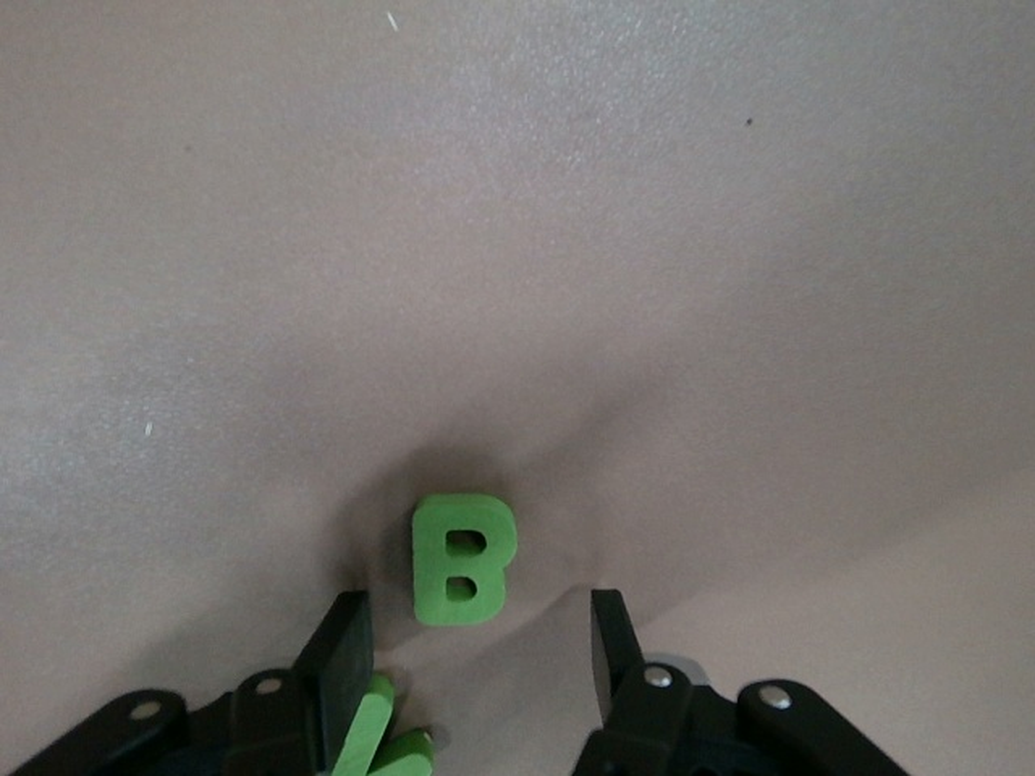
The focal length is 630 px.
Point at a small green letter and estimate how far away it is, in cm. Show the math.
Position in the image: (464, 532)
Opposite edges: (414, 560), (510, 560)
Apparent size = 510 - 414 = 96 px
Real size ≈ 2.3 cm
Depth = focal length × real size / apparent size = 630 × 2.3 / 96 = 15.1 cm
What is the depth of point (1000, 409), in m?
0.161
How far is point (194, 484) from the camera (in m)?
0.148
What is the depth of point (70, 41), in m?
0.127
